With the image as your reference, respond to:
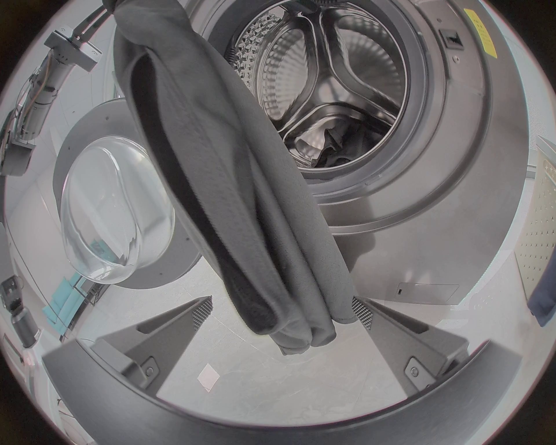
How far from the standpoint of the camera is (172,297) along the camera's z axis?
632 millimetres

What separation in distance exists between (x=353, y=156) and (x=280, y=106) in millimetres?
323

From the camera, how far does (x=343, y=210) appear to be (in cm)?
21.5

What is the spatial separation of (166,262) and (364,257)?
0.425 metres

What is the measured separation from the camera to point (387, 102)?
0.260 metres

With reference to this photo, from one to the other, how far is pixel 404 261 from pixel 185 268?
1.501ft

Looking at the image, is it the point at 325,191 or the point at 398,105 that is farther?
the point at 398,105

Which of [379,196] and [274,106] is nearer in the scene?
[379,196]

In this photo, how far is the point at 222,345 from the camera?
363mm

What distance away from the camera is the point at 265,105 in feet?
1.401

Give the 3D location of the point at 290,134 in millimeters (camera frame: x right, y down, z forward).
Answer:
(41, -300, 470)

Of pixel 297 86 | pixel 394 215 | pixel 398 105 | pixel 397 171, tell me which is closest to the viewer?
pixel 397 171

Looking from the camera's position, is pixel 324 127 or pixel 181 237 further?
pixel 324 127

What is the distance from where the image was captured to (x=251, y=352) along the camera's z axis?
324 mm

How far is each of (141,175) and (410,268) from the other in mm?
502

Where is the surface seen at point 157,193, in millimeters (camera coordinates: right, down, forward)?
(-227, -54, 235)

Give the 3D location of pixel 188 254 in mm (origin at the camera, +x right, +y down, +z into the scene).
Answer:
(-207, 76, 313)

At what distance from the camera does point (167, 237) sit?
0.279 metres

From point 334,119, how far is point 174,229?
1.608ft

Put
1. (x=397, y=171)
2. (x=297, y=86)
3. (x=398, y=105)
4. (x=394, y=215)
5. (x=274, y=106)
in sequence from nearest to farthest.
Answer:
1. (x=397, y=171)
2. (x=394, y=215)
3. (x=398, y=105)
4. (x=297, y=86)
5. (x=274, y=106)

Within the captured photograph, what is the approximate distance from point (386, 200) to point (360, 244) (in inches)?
3.58

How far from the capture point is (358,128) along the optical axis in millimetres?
264

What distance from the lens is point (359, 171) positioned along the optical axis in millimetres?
165
